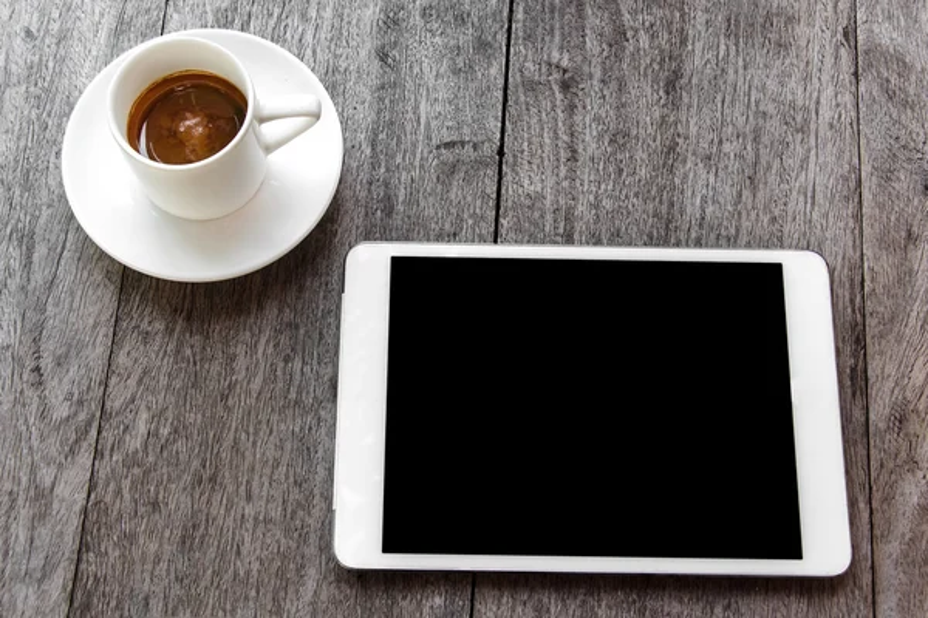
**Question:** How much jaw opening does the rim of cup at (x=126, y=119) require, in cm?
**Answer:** about 5.8 cm

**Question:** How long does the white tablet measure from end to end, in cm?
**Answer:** about 20.8 cm

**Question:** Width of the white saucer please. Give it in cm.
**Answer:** about 11.4 cm

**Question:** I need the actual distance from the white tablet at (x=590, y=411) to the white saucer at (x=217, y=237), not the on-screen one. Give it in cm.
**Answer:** about 17.1 cm

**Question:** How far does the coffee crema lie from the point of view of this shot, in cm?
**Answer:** about 54.7 cm

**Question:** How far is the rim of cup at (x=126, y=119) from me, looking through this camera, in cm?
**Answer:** about 53.8 cm

